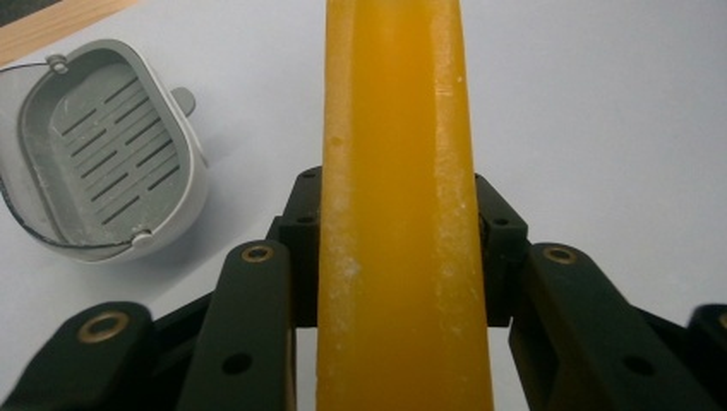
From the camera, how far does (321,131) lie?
0.25 metres

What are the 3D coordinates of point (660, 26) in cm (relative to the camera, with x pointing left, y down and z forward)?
(-23.4, -14.2, 29.1)

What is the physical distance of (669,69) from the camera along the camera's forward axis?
278mm

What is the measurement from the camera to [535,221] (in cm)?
23.6

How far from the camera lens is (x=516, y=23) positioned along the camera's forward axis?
0.29 meters

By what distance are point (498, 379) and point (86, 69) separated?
296 millimetres

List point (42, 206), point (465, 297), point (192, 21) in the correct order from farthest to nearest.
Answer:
point (192, 21)
point (42, 206)
point (465, 297)

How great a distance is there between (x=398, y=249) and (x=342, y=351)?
1.9 centimetres

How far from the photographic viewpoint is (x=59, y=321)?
207mm

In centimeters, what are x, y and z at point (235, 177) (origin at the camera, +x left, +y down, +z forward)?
(8.2, -1.8, 24.0)

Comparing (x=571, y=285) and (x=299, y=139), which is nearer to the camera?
(x=571, y=285)

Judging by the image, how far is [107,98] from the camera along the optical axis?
215 millimetres

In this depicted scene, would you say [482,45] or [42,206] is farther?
[482,45]

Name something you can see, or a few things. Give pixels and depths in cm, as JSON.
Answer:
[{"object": "grey soap dish", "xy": [102, 153], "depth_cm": 20.7}]

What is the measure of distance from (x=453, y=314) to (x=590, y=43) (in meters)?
0.31

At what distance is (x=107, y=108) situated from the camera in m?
0.21

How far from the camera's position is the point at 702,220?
24.0 centimetres

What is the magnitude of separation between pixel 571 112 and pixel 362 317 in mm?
265
